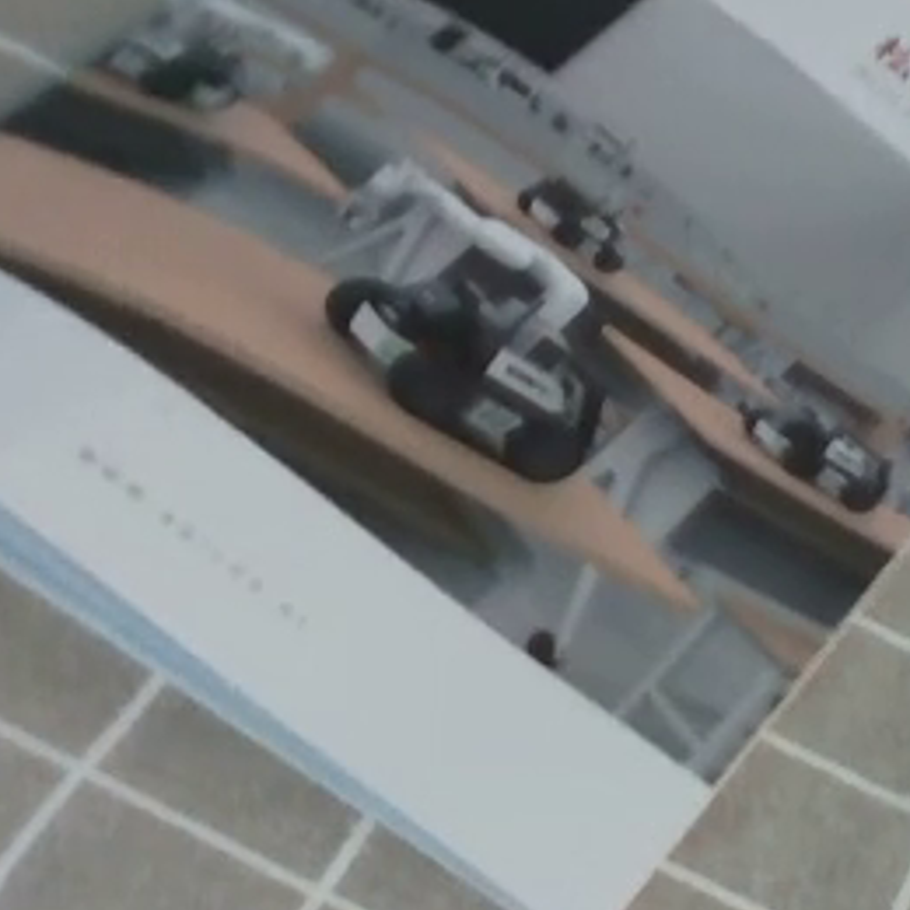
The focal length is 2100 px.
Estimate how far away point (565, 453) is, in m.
0.450
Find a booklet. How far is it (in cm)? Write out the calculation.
Position in the image: (484, 323)
Edges: (133, 32), (856, 602)
Span in the image = √((856 − 133)² + (602 − 32)²) = 921 px
Real span ≈ 21.5 cm
Distance = focal length × real span / span in the image = 2100 × 21.5 / 921 = 49.0 cm
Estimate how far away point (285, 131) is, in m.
0.480
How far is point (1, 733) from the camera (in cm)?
38.9
